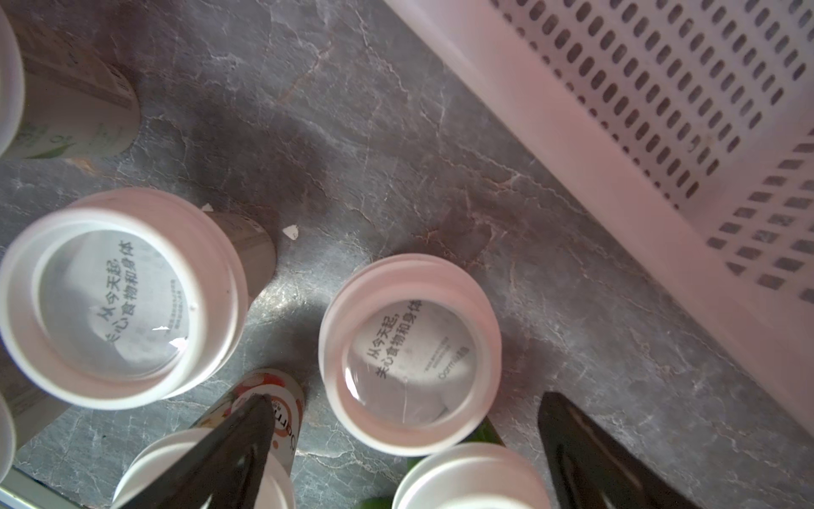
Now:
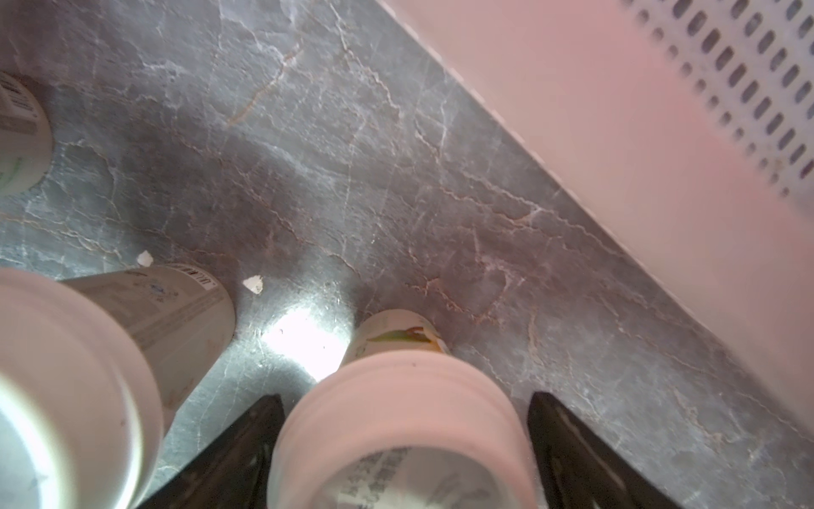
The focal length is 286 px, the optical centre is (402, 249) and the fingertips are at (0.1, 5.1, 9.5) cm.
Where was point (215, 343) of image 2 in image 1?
[264, 274]
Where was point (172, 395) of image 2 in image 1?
[248, 292]
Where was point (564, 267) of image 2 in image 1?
[538, 223]
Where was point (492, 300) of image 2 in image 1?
[480, 249]
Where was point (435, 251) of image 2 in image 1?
[435, 207]
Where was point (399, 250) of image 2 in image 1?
[406, 207]
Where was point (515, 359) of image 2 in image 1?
[499, 298]
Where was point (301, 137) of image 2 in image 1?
[331, 114]
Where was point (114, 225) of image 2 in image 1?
[184, 182]
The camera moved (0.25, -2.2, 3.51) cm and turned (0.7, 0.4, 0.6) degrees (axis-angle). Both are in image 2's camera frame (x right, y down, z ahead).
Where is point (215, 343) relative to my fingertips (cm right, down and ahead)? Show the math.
In image 1: (264, 274)
Lens distortion: small
With the camera's turn undone = (264, 274) rotated by (-0.7, -0.4, -0.6) degrees = (262, 279)
Disparity in y = 279 − 343 = -64 px
Pixels from centre = 279 − 249 = 30 px
Depth = (focal length × move down − pixels from centre × move ahead) / disparity = (286 × (-2.2) − 30 × 3.51) / (-64) = (-629.2 − 105.3) / (-64) = -734.5 / (-64) = 11.5 cm
Right of the camera ≈ -7.5 cm
Down from the camera ≈ 3.6 cm
From the fingertips = (right, down, depth) − fingertips = (-7.5, 3.6, 11.5) − (0.1, 5.1, 9.5) = (-7.6, -1.5, 2.0) cm
Between the fingers? no
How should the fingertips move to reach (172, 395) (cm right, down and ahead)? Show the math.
In image 1: (248, 292)
Lens distortion: small
With the camera's turn undone = (248, 292) rotated by (-0.7, -0.4, -0.6) degrees = (246, 297)
Disparity in y = 297 − 395 = -98 px
Pixels from centre = 297 − 249 = 48 px
Depth = (focal length × move down − pixels from centre × move ahead) / disparity = (286 × (-2.2) − 48 × 3.51) / (-98) = (-629.2 − 168.48) / (-98) = -797.68 / (-98) = 8.1 cm
Right of the camera ≈ -6.6 cm
Down from the camera ≈ 3.9 cm
From the fingertips = (right, down, depth) − fingertips = (-6.6, 3.9, 8.1) − (0.1, 5.1, 9.5) = (-6.7, -1.2, -1.4) cm
Between the fingers? no
